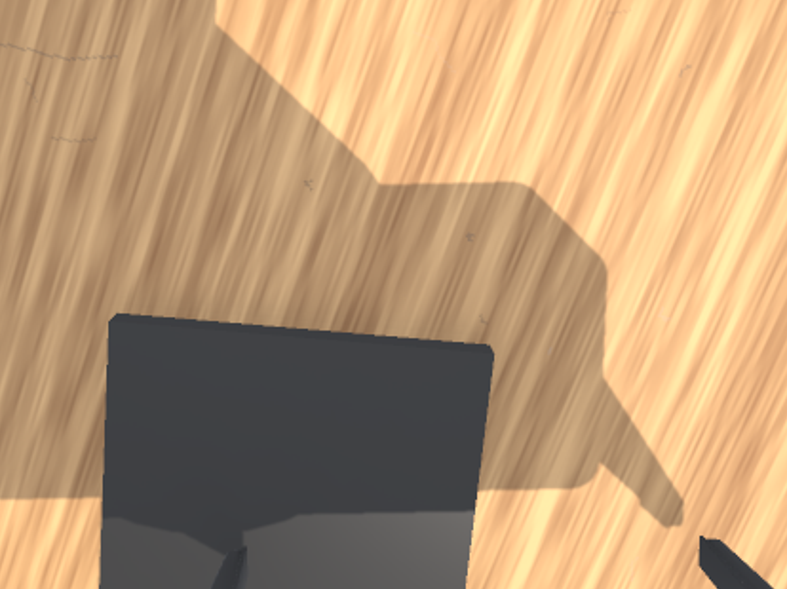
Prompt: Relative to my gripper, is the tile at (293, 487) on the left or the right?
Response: Left, judging by the image.

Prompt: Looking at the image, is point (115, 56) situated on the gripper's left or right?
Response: That's left.

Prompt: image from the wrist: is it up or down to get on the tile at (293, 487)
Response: Shift up, then it points at the tile at (293, 487).

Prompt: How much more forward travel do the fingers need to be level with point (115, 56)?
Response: Estimated 5 mm.

